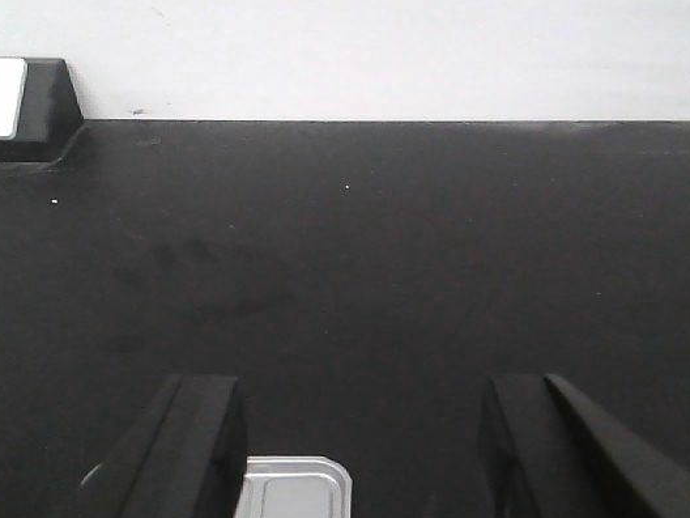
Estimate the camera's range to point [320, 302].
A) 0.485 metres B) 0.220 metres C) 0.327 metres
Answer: A
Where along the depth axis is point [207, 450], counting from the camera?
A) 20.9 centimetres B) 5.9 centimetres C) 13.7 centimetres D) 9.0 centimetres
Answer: D
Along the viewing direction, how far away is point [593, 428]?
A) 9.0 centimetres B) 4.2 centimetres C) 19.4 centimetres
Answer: A
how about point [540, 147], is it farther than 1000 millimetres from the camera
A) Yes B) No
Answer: B
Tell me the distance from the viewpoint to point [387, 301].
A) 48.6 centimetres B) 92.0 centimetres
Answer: A
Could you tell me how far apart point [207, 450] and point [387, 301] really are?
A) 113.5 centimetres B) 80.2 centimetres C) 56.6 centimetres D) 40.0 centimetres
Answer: D
